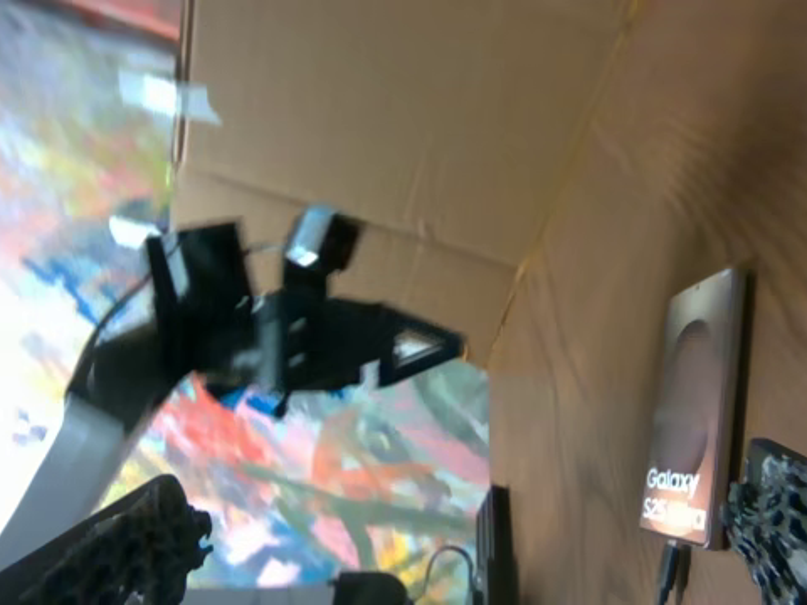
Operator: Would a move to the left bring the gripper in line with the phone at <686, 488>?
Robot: no
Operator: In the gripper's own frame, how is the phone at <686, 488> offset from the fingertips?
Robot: right: 13.5 cm, then down: 15.2 cm, then forward: 16.2 cm
